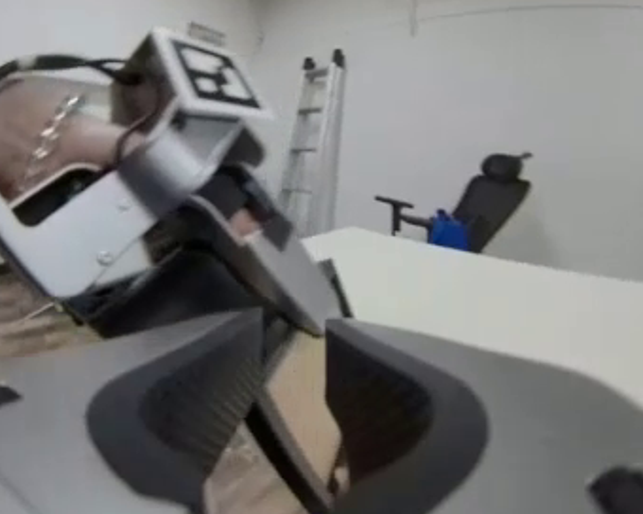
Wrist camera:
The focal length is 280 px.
**Could you estimate how far the point at 326,210 is from the camera in cm?**
260

**The point at 282,31: how much farther than the point at 483,57 in cm?**
77

**the depth at the point at 309,114 in cm?**
240

**How far off is the point at 464,286 from whoever took this picture in cm?**
50

